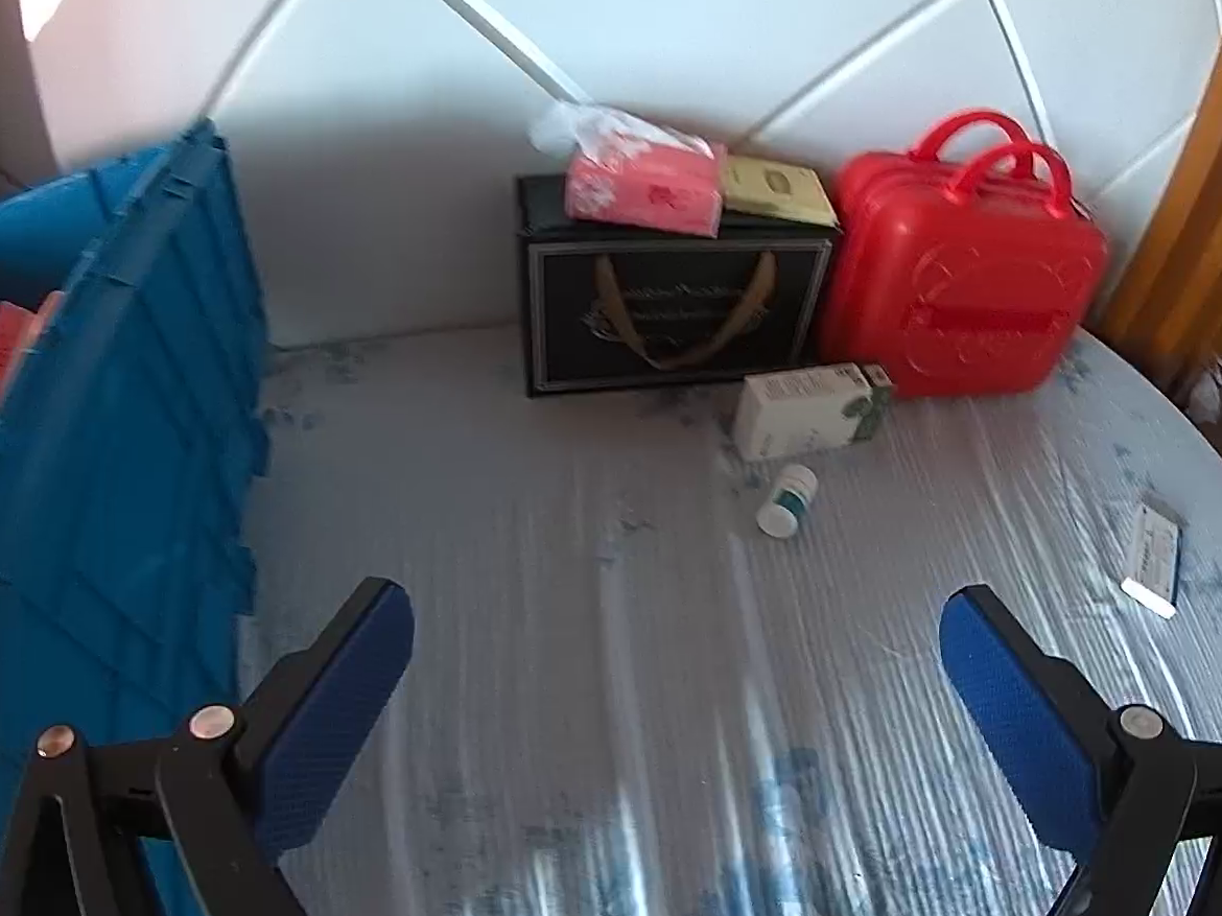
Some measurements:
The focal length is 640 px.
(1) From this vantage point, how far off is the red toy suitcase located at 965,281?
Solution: 53.3 cm.
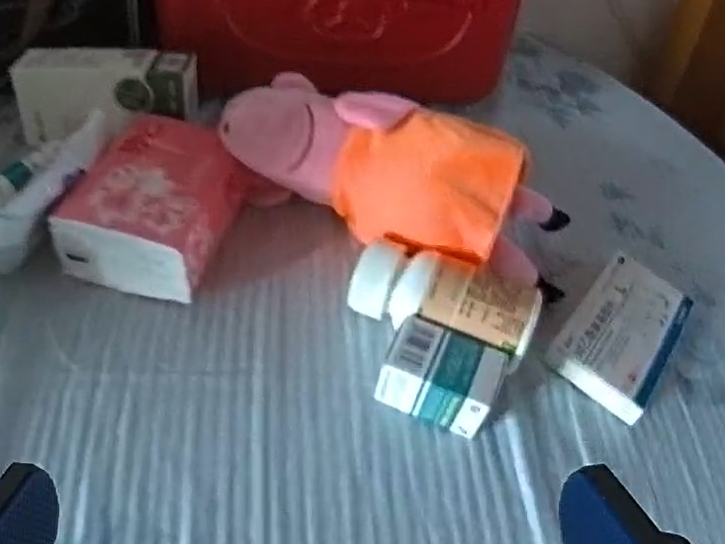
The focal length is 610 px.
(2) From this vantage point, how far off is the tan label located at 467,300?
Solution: 31.3 cm.
